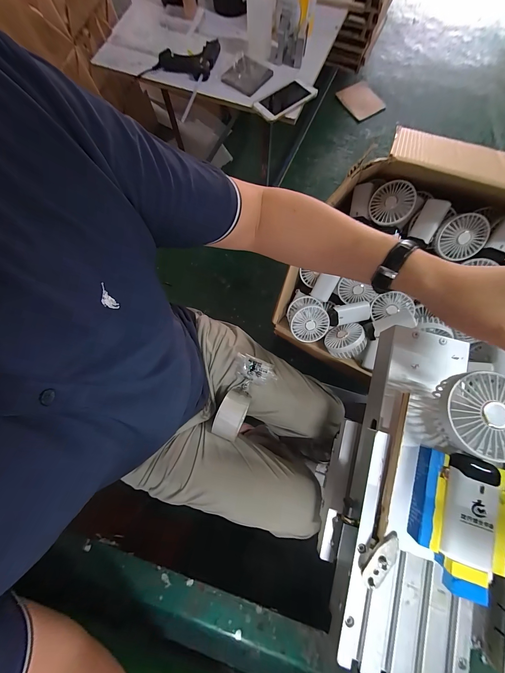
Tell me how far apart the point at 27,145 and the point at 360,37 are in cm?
192.3

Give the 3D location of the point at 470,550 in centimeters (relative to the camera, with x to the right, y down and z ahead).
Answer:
(20.4, 20.0, 23.3)

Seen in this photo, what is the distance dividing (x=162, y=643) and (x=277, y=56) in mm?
1298

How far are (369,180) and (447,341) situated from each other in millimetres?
425

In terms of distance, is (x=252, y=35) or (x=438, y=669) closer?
(x=438, y=669)

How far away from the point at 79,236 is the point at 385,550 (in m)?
0.409

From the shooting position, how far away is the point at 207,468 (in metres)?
0.464

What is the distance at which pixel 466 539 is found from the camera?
0.773 ft

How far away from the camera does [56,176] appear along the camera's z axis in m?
0.160

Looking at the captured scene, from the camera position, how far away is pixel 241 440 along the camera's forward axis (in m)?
0.529

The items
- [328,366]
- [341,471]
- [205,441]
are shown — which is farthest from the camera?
[328,366]

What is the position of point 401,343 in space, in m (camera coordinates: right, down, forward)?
(0.216, 0.011, 0.360)

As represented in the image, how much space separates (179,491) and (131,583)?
7.59 inches

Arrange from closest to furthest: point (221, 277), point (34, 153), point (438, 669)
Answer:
1. point (34, 153)
2. point (438, 669)
3. point (221, 277)

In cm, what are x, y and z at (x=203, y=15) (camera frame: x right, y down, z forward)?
(-13.7, -89.4, 69.5)

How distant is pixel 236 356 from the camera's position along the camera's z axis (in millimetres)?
536

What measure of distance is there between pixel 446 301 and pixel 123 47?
1.034 meters

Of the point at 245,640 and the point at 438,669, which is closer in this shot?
the point at 438,669

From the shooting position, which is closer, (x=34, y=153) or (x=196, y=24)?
(x=34, y=153)

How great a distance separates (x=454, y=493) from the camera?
0.248m

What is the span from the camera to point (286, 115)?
62.2 centimetres

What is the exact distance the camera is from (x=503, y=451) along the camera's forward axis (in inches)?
9.71

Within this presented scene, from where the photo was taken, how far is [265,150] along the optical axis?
1424mm
